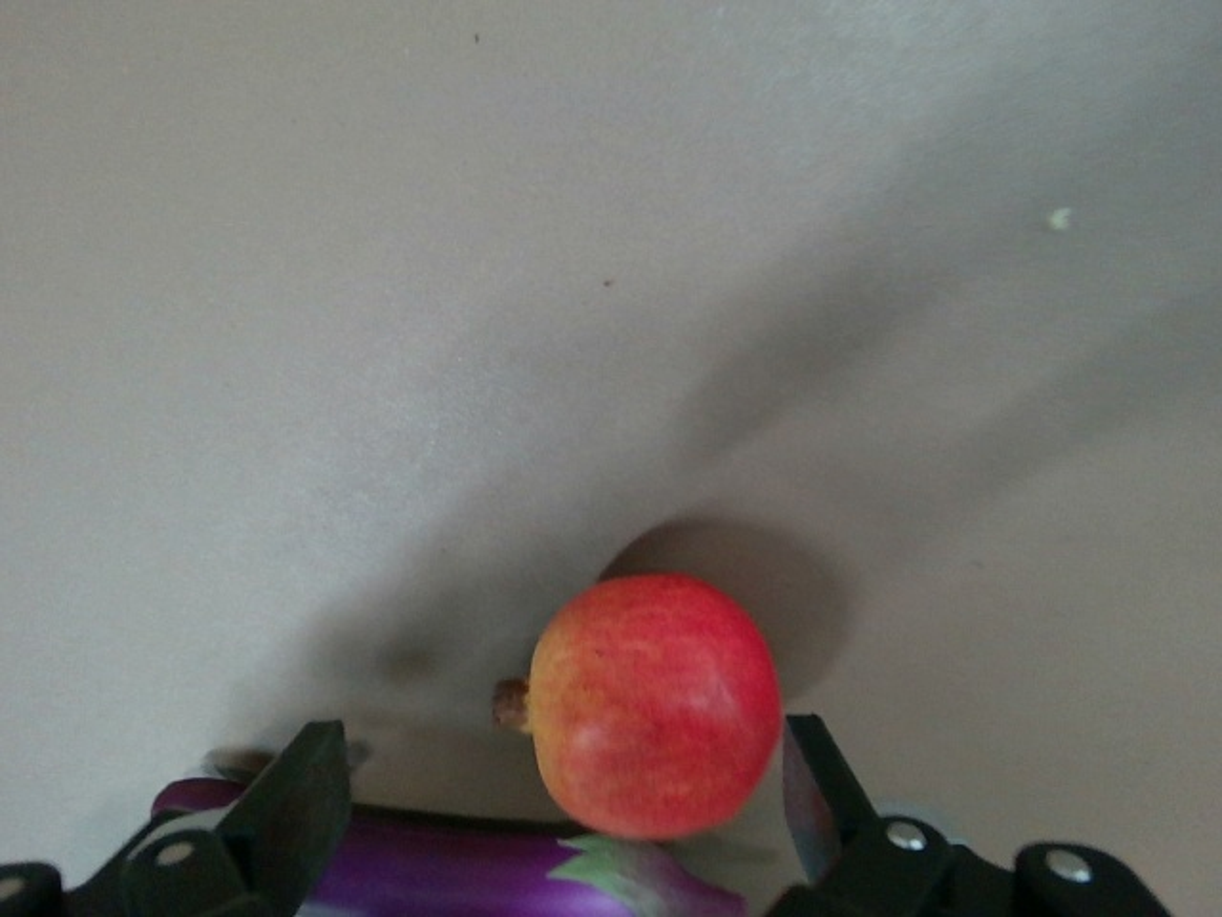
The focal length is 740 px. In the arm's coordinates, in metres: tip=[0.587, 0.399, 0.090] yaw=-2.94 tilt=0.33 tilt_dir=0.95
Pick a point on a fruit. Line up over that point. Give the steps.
Fruit: at (653, 707)
Spot straight below the gripper: (620, 609)
Error right in the picture ≈ 0.014 m
Error up in the picture ≈ -0.016 m
Picture right, in the arm's axes = (cos(yaw), sin(yaw)) = (cos(-2.94), sin(-2.94)) = (-0.980, -0.200)
Picture up, in the arm's axes = (-sin(yaw), cos(yaw)) = (0.200, -0.980)
Move = error right × picture right + error up × picture up = 0.014 × (-0.980, -0.200) + (-0.016) × (0.200, -0.980) = (-0.017, 0.013) m
Goal = tip + move = (0.587, 0.399) + (-0.017, 0.013) = (0.570, 0.412) m
Distance to move = √((-0.017)² + 0.013²) = 0.021 m
Already lined up (within 0.02 m)? 0.021 ≥ 0.02, so no
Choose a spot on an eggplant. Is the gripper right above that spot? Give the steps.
Eggplant: at (440, 872)
Spot straight below the gripper: (620, 609)
Error right in the picture ≈ -0.075 m
Error up in the picture ≈ -0.133 m
Picture right, in the arm's axes = (cos(yaw), sin(yaw)) = (cos(-2.94), sin(-2.94)) = (-0.980, -0.200)
Picture up, in the arm's axes = (-sin(yaw), cos(yaw)) = (0.200, -0.980)
Move = error right × picture right + error up × picture up = -0.075 × (-0.980, -0.200) + (-0.133) × (0.200, -0.980) = (0.047, 0.145) m
Goal = tip + move = (0.587, 0.399) + (0.047, 0.145) = (0.634, 0.544) m
Distance to move = √(0.047² + 0.145²) = 0.152 m
Lined up (within 0.02 m)? 0.152 ≥ 0.02, so no
